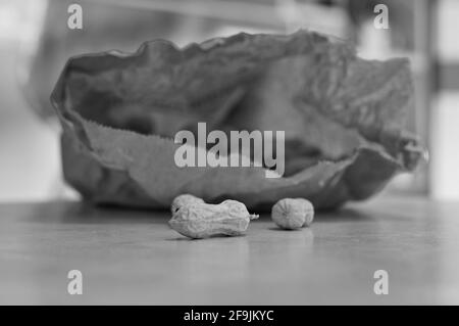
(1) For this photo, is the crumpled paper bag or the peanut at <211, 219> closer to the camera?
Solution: The peanut.
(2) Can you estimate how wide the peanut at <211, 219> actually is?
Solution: 1.5 cm.
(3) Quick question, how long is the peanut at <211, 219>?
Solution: 3.9 cm.
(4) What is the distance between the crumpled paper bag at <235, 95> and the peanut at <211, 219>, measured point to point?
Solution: 11.7 cm.
